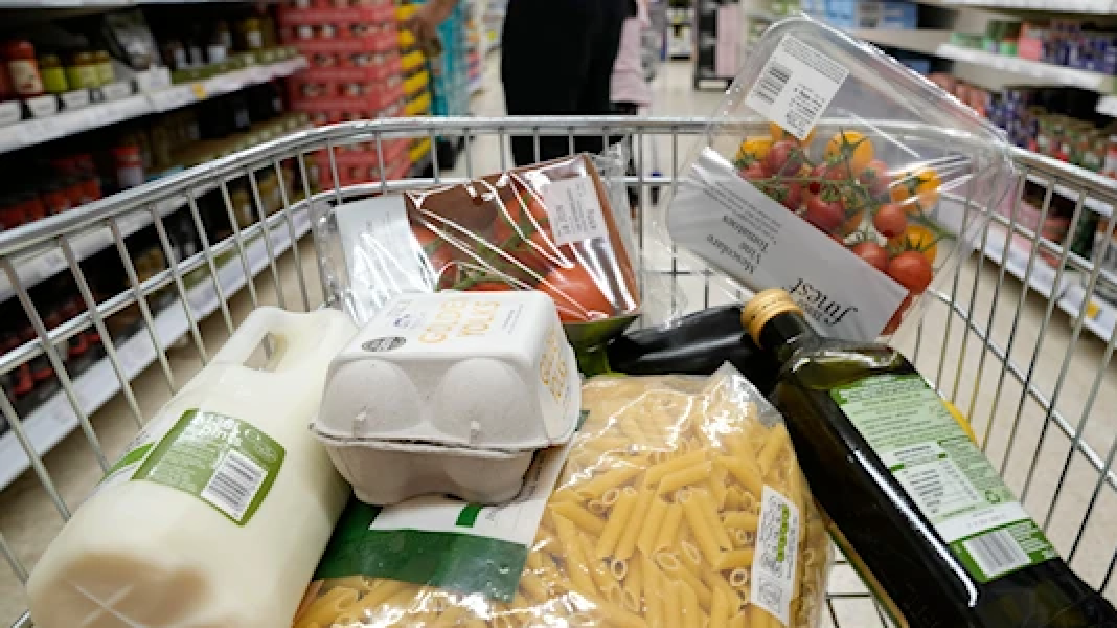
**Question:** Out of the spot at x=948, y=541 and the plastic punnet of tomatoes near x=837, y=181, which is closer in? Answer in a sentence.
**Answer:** It's the spot at x=948, y=541.

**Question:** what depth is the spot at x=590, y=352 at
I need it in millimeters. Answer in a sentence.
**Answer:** The camera is 511 millimetres from the spot at x=590, y=352.

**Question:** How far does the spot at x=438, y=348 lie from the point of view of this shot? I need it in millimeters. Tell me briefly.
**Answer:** Roughly 364 millimetres from the viewpoint.

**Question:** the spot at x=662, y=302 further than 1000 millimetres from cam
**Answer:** No.

